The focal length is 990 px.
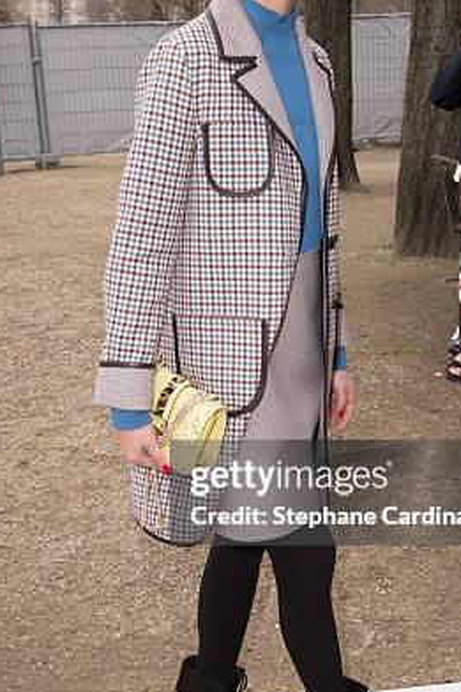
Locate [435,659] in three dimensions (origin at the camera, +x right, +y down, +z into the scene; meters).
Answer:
(0.59, 0.89, 2.84)

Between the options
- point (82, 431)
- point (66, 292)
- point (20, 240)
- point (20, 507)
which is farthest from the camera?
point (20, 240)

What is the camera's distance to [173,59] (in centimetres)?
179

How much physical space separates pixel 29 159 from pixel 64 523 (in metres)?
12.7

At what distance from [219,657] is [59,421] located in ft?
9.25

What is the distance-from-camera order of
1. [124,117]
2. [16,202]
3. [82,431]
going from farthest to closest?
[124,117] > [16,202] > [82,431]

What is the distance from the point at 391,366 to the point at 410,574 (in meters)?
2.10

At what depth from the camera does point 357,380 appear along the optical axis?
510cm

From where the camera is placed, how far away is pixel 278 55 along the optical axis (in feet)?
6.28

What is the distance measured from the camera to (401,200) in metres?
7.44

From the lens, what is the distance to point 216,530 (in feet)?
6.68

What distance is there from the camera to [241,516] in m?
1.99

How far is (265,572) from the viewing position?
3378mm

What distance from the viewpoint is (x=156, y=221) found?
1806 mm

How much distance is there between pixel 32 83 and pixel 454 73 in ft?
39.1

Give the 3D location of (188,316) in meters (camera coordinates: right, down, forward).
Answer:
(-0.08, -0.06, 1.91)

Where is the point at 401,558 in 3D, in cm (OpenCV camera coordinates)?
(60, 74, 344)

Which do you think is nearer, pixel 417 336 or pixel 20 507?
pixel 20 507

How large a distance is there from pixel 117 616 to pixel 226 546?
123cm

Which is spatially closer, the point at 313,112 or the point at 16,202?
the point at 313,112

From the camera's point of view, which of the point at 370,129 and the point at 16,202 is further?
the point at 370,129

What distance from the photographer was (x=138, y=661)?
9.56 feet

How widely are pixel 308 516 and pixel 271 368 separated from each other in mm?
345
